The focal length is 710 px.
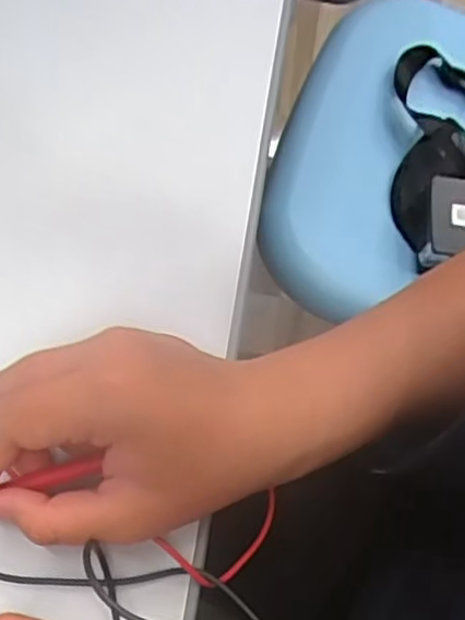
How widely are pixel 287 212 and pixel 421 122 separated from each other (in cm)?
16.3

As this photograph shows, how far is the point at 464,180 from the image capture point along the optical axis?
2.227 feet

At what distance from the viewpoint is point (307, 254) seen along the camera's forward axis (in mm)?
673

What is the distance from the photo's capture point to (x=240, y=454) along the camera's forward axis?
255 millimetres

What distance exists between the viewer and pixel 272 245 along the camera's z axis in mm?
665

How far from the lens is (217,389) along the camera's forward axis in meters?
0.263

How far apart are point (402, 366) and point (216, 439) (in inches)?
3.90

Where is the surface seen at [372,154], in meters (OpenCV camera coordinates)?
(0.128, -0.139, 0.734)

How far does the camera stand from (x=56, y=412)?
23.5cm

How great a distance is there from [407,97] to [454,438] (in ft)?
1.765

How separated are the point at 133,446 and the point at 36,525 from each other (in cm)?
5.2

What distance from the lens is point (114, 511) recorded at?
0.816 ft

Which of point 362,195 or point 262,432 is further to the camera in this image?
point 362,195

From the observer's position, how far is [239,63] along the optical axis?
498 mm

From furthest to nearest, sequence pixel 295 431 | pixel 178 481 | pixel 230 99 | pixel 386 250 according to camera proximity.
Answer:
1. pixel 386 250
2. pixel 230 99
3. pixel 295 431
4. pixel 178 481

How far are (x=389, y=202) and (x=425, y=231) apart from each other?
75 mm

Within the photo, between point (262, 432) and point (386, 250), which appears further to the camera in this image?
point (386, 250)

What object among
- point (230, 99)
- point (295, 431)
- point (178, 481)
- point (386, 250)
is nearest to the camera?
point (178, 481)

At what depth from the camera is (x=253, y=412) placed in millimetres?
262

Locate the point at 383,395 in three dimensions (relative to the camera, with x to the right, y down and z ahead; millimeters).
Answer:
(62, 37, 301)

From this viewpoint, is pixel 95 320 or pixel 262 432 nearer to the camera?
pixel 262 432

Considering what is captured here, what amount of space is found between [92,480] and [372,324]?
0.143 m

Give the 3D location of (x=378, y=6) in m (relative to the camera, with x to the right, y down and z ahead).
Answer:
(0.119, -0.250, 0.692)
